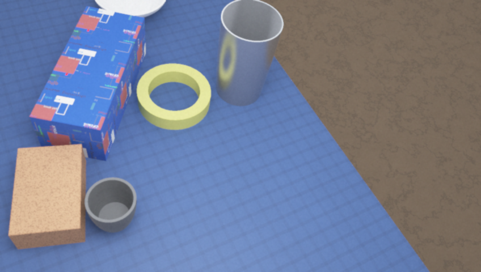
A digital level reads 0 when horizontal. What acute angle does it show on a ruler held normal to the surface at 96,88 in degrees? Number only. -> 90
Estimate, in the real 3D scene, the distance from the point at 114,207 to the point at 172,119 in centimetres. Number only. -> 14
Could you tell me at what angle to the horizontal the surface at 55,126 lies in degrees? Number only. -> 90
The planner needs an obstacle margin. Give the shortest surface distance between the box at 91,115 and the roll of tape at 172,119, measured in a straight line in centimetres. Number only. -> 1
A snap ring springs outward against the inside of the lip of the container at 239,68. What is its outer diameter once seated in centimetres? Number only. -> 8
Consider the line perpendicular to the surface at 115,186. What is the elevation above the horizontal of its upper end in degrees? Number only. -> 5
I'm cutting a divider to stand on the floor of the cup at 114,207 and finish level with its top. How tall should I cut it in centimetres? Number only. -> 5
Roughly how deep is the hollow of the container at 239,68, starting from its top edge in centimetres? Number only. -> 13
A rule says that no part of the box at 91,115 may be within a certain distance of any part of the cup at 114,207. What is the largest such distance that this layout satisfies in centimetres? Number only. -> 5
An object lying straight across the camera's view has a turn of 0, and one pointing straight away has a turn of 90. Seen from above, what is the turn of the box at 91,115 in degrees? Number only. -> 82
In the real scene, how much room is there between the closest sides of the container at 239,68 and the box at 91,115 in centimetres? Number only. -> 12
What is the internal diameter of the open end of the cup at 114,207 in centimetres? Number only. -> 5
